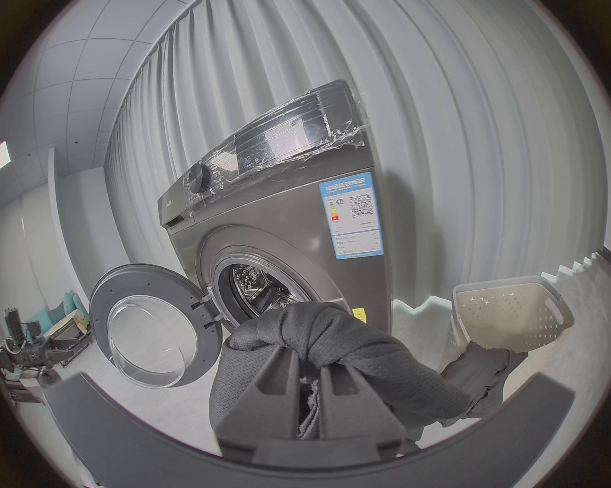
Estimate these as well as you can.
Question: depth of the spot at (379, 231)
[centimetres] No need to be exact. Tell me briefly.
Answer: 20 centimetres or so.

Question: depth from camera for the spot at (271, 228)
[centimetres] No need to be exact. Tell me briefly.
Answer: About 27 centimetres from the camera.

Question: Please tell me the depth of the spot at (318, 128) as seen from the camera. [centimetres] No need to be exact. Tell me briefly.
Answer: Roughly 18 centimetres.

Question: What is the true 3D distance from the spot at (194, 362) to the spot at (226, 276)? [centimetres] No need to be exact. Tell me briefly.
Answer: About 34 centimetres.

